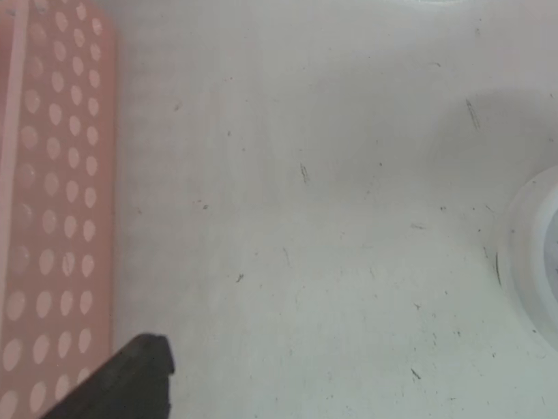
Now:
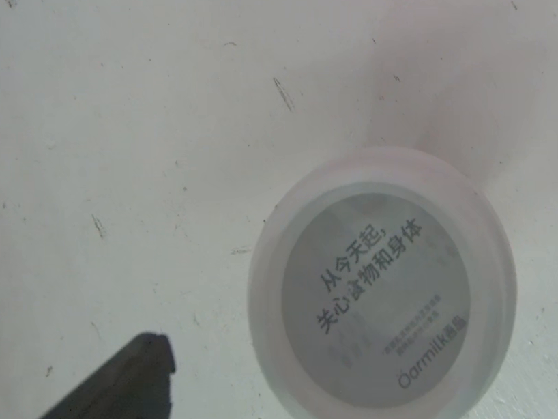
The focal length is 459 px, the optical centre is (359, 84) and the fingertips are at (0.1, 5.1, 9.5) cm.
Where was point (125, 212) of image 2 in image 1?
[328, 168]
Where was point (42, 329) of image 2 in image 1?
[240, 242]
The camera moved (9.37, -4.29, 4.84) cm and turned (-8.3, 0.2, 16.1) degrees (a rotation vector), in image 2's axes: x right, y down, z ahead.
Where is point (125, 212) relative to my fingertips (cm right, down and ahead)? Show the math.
In image 1: (328, 168)
Lens distortion: small
Without the rotation = (328, 168) rotated by (8.3, -0.2, -16.1) degrees = (342, 107)
Shift in x = 342 − 125 = 217 px
Pixels from centre = 342 − 359 = -17 px
Depth = (focal length × move right − pixels from centre × move ahead) ÷ shift = (459 × 9.37 − (-17) × 4.84) ÷ 217 = (4300.83 − (-82.28)) ÷ 217 = 4383.11 ÷ 217 = 20.2 cm
Right of the camera ≈ -10.4 cm
Down from the camera ≈ 5.3 cm
From the fingertips = (right, down, depth) − fingertips = (-10.4, 5.3, 20.2) − (0.1, 5.1, 9.5) = (-10.5, 0.2, 10.7) cm
Between the fingers? no
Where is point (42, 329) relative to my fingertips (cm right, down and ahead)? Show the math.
In image 1: (240, 242)
Lens distortion: small
Without the rotation = (240, 242) rotated by (8.3, -0.2, -16.1) degrees = (281, 197)
Shift in x = 281 − 42 = 239 px
Pixels from centre = 281 − 359 = -78 px
Depth = (focal length × move right − pixels from centre × move ahead) ÷ shift = (459 × 9.37 − (-78) × 4.84) ÷ 239 = (4300.83 − (-377.52)) ÷ 239 = 4678.35 ÷ 239 = 19.6 cm
Right of the camera ≈ -13.7 cm
Down from the camera ≈ 9.8 cm
From the fingertips = (right, down, depth) − fingertips = (-13.7, 9.8, 19.6) − (0.1, 5.1, 9.5) = (-13.8, 4.7, 10.1) cm
Between the fingers? no
